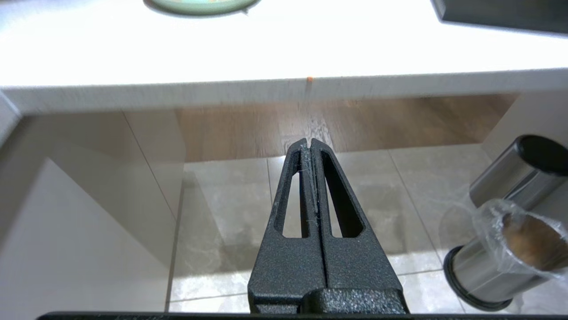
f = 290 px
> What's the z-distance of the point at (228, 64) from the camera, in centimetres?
Depth: 34.9 cm.
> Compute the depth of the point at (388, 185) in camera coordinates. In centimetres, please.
About 133.6 cm from the camera.
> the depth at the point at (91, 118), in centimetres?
About 52.7 cm from the camera.
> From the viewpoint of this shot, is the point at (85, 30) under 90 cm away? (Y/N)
Y
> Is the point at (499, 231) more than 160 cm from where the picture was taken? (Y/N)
N
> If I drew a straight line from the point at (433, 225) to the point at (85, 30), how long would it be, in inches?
Somewhere around 50.6 in.
